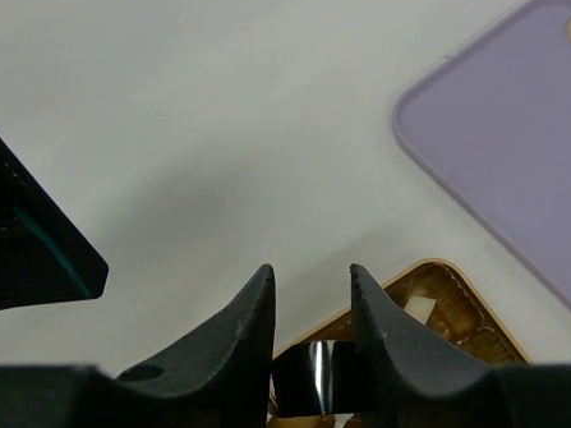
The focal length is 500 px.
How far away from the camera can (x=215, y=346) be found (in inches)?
3.54

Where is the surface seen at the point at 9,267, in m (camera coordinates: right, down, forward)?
(-0.078, 0.015, 0.146)

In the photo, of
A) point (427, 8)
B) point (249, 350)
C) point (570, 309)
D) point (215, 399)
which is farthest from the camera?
point (427, 8)

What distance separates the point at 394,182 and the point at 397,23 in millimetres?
152

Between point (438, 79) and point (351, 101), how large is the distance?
73 millimetres

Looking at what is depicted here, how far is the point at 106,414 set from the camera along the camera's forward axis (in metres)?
0.040

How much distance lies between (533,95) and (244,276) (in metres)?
0.265

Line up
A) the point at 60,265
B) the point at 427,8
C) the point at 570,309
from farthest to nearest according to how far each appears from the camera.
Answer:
the point at 427,8
the point at 570,309
the point at 60,265

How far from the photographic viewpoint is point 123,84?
0.399 meters

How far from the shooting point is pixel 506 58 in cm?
39.5

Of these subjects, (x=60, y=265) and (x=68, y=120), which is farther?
(x=68, y=120)

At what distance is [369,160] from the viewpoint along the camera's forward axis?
0.364 meters

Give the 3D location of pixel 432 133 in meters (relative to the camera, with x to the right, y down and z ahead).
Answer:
(0.111, -0.061, 0.370)

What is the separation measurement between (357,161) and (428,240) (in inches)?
3.05

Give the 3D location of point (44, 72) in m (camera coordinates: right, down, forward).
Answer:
(-0.191, -0.113, 0.406)

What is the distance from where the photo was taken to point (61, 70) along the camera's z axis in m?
0.406

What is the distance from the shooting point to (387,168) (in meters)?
0.361

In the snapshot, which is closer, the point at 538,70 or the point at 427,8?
the point at 538,70

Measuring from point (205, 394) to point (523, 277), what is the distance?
31.2 centimetres

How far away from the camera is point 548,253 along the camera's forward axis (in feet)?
1.079

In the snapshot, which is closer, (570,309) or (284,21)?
(570,309)

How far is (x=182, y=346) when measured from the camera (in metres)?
0.091

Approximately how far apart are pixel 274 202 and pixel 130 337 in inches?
5.03
